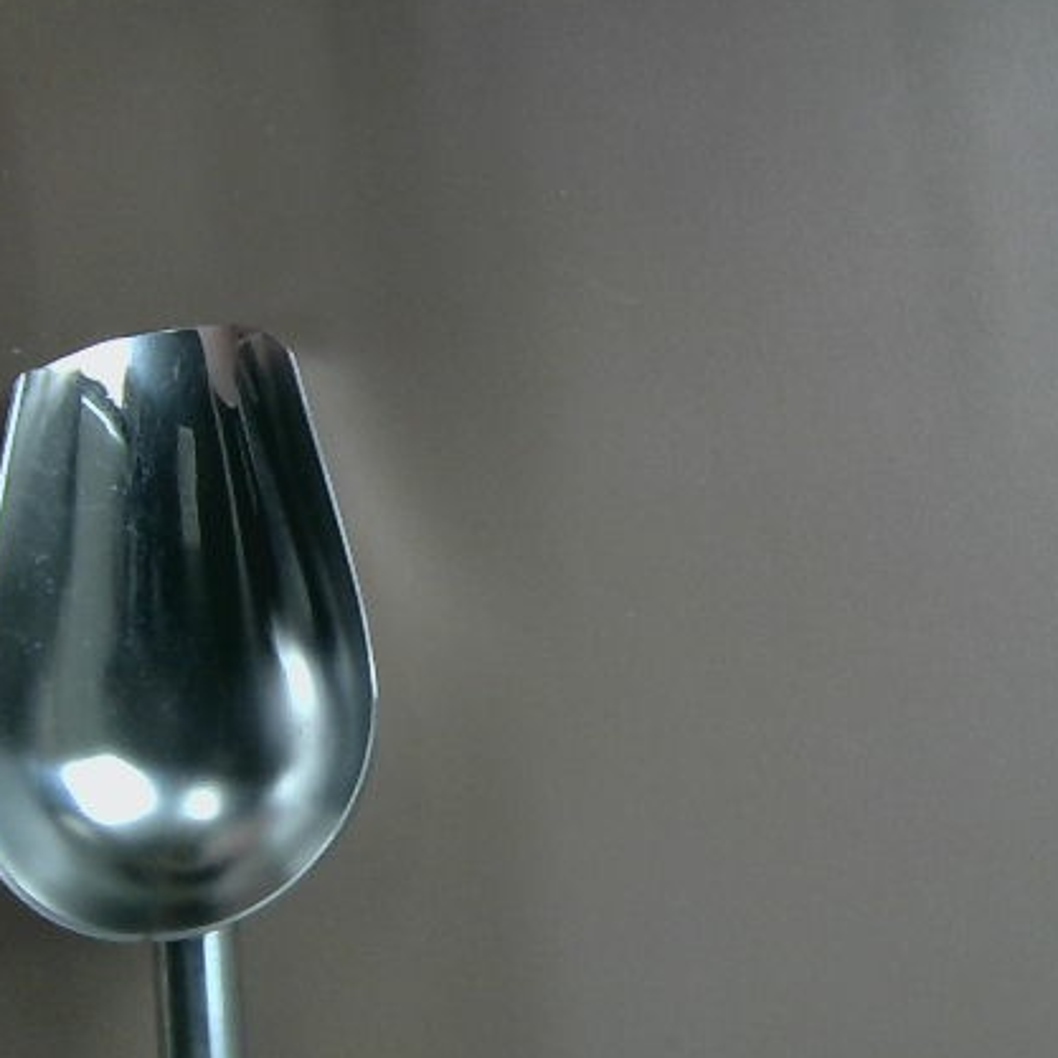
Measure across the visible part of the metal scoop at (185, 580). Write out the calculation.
Physical size ≈ 14.9 cm
Edges: (138, 937), (219, 328)
Apparent size = sqrt((219 - 138)^2 + (937 - 328)^2) = 614 px
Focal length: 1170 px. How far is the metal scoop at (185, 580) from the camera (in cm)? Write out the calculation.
Distance from the camera = focal length * physical size / apparent size = 1170 * 14.9 / 614 = 28.4 cm
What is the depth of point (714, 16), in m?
0.316
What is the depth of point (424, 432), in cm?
31.3
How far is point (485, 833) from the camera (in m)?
0.311
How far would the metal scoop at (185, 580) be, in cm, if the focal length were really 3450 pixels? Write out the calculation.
Distance from the camera = focal length * physical size / apparent size = 3450 * 14.9 / 614 = 83.7 cm
